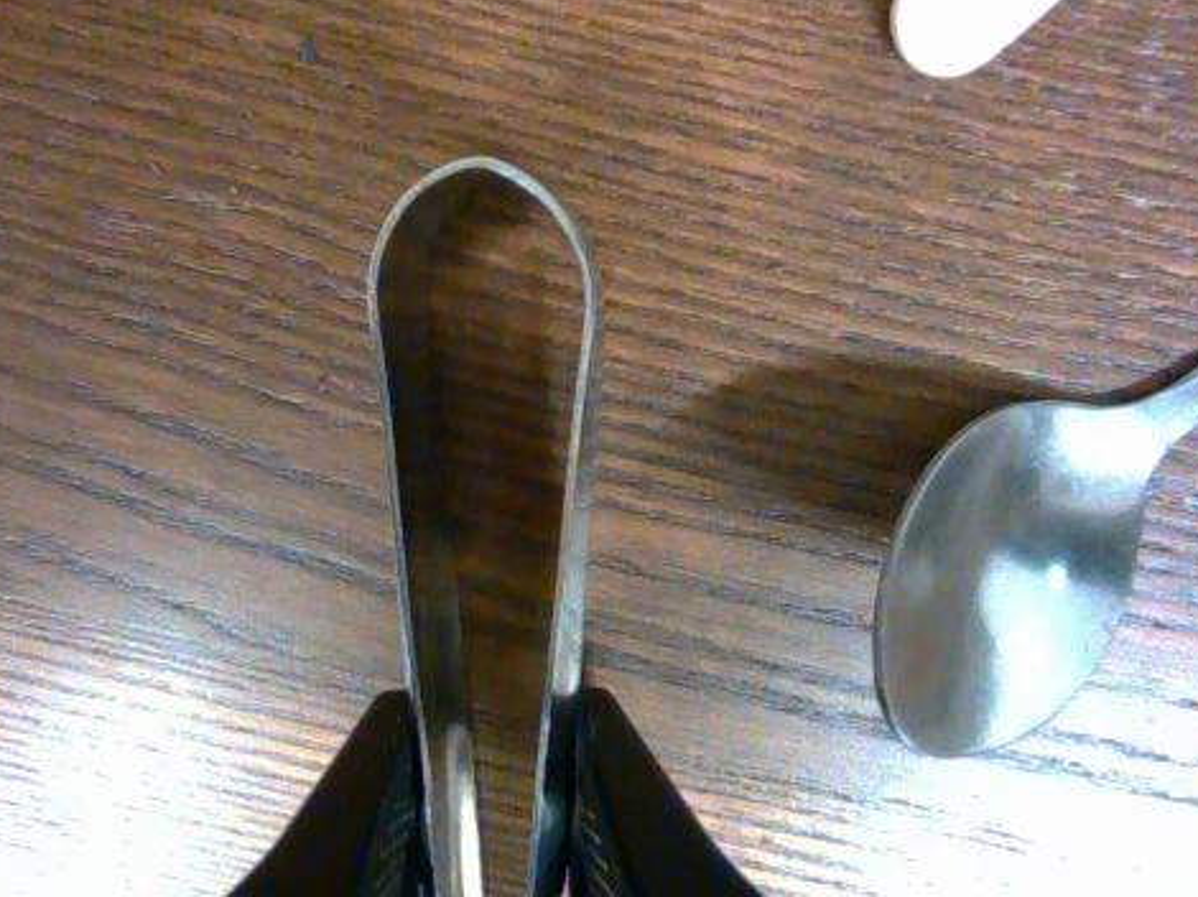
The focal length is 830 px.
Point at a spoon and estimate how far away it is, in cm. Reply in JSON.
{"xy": [1005, 582], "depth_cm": 8.7}
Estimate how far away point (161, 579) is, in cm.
10.4
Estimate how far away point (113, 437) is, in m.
0.101
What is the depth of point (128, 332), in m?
0.099
